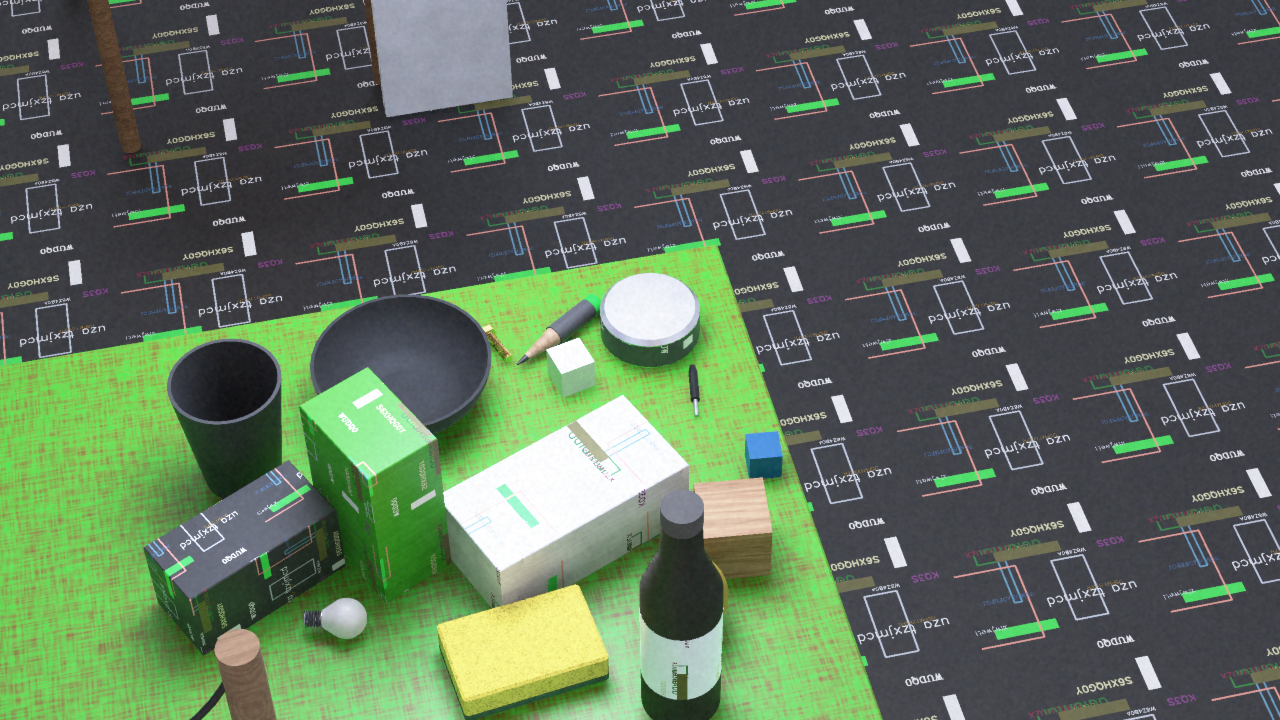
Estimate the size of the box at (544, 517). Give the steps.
True size ≈ 19.1 cm
Endpoints: (457, 565), (672, 449)
Apparent size = √((672 − 457)² + (565 − 449)²) = 244 px
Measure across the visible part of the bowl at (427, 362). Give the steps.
True size ≈ 14.2 cm
Endpoints: (326, 328), (485, 383)
Apparent size = √((485 − 326)² + (383 − 328)²) = 168 px
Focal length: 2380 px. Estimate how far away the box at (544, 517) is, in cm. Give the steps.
Depth = focal length × true size / apparent size = 2380 × 19.1 / 244 = 186.3 cm
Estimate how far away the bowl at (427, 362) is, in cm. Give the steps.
Depth = focal length × true size / apparent size = 2380 × 14.2 / 168 = 201.2 cm
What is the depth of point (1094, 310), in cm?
319.2
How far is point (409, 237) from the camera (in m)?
3.295
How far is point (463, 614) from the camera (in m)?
1.845
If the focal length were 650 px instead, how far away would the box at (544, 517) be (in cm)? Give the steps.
Depth = focal length × true size / apparent size = 650 × 19.1 / 244 = 50.9 cm
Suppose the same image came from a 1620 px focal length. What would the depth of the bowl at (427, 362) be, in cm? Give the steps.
Depth = focal length × true size / apparent size = 1620 × 14.2 / 168 = 136.9 cm
